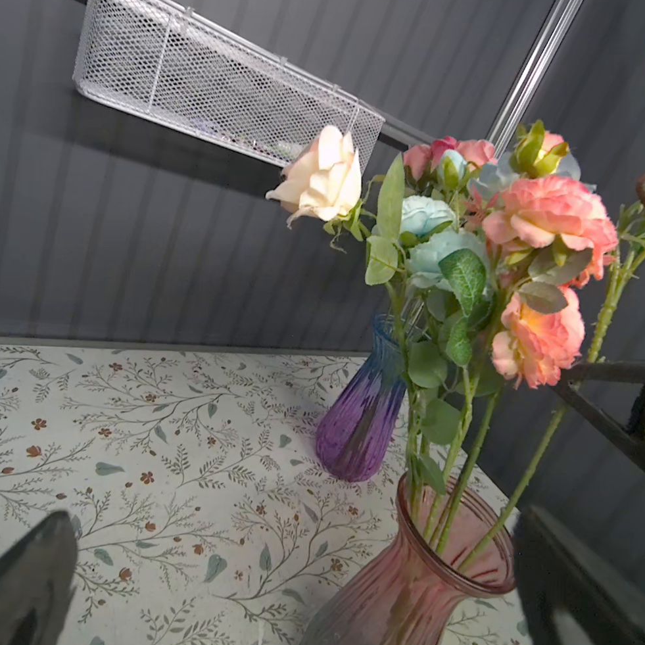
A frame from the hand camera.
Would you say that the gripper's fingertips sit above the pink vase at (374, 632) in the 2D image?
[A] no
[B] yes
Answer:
B
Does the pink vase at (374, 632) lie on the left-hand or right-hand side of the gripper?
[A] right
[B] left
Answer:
A
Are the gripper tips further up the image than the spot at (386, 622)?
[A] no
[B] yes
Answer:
B
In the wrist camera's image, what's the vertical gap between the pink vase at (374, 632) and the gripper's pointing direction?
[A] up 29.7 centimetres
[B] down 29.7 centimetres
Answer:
B
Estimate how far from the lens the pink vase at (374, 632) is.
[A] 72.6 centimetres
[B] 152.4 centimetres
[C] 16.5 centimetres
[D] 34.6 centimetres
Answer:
D
